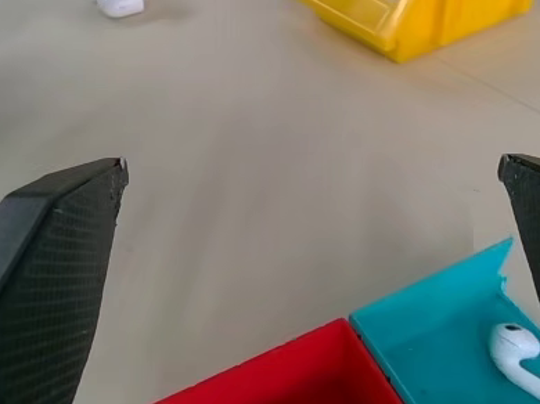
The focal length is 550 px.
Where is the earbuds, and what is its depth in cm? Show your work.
Location: (526, 349)
Edge pixels: (503, 323), (539, 401)
Apparent size = √((539 - 503)² + (401 - 323)²) = 86 px
Real size ≈ 2.9 cm
Distance from the camera = focal length × real size / apparent size = 550 × 2.9 / 86 = 18.5 cm
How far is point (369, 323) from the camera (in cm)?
19.7
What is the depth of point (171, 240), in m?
0.26
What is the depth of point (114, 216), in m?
0.10
